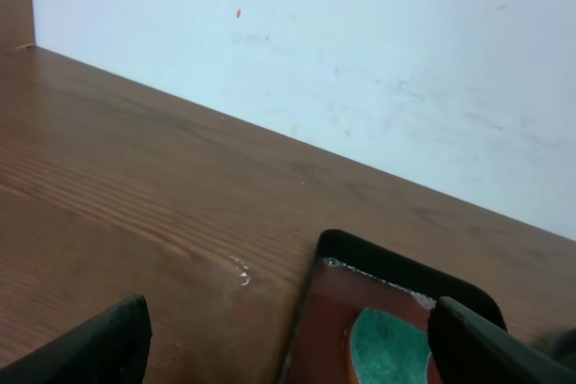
The gap between the jaw tips and the green sponge is about 20.3cm.
